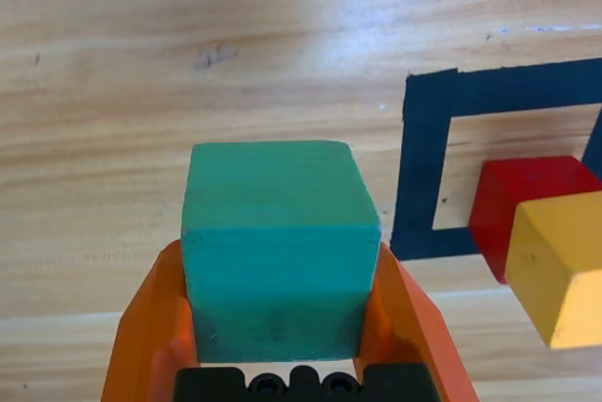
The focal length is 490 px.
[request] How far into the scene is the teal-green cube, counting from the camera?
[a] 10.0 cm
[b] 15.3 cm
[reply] a
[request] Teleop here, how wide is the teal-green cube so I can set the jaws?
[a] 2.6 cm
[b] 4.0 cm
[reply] b
